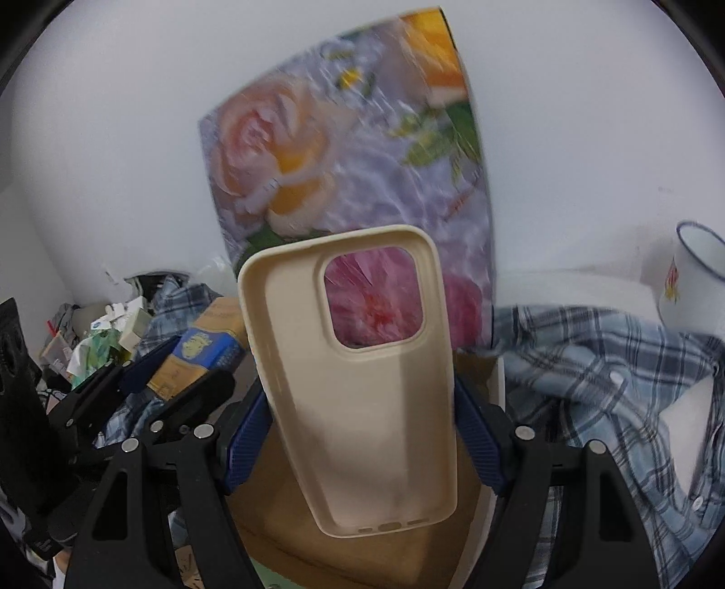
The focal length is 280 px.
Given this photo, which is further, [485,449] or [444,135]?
[444,135]

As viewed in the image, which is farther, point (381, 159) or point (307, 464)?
point (381, 159)

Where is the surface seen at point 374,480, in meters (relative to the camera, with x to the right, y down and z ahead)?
(0.006, 0.081, 0.109)

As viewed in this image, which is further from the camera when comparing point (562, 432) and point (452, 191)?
point (452, 191)

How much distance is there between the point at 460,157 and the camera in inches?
6.70

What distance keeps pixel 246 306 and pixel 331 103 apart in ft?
0.627

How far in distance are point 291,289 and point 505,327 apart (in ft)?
0.677

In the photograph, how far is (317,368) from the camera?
0.103 meters

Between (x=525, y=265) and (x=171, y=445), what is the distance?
363 millimetres

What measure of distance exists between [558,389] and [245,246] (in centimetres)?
33.3

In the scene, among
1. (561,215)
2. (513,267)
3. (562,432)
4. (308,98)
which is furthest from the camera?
(513,267)

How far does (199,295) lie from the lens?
1.244 feet

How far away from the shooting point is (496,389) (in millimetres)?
167

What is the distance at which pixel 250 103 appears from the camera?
0.697 feet

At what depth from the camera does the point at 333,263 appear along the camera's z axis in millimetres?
260

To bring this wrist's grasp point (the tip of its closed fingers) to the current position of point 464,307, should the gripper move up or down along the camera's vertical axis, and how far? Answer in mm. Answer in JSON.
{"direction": "up", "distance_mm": 32}

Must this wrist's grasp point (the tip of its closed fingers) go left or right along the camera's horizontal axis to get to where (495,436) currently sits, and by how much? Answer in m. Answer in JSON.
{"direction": "right", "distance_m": 0.041}

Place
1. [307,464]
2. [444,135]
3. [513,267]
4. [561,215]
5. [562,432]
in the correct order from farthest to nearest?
1. [513,267]
2. [561,215]
3. [444,135]
4. [562,432]
5. [307,464]

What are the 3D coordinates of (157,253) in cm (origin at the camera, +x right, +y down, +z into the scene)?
(-46.6, -11.4, 50.7)

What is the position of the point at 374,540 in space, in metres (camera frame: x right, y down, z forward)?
(0.009, 0.165, 0.141)

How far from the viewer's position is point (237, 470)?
0.220 feet

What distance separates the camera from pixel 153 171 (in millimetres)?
348

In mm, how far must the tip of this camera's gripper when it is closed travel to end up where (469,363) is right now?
101

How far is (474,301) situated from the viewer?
0.708ft

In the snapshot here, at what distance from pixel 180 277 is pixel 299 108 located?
0.422 meters

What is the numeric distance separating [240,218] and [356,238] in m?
0.244

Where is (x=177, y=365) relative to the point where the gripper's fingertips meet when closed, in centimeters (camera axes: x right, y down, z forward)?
(-11.0, 0.1, 0.8)
